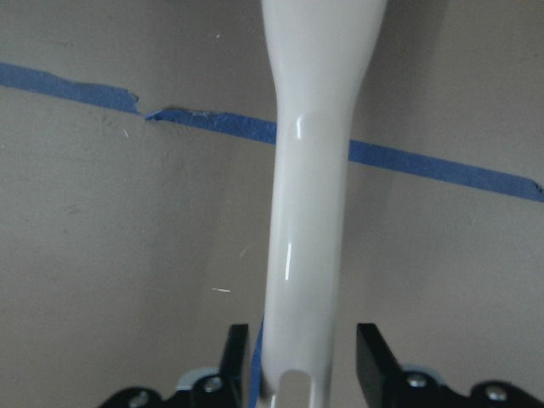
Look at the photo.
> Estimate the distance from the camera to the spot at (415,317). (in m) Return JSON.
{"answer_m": 0.216}
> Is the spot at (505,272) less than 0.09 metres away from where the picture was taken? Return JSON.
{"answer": false}
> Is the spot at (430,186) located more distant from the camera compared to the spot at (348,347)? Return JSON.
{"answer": false}
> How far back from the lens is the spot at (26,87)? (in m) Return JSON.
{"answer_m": 0.174}
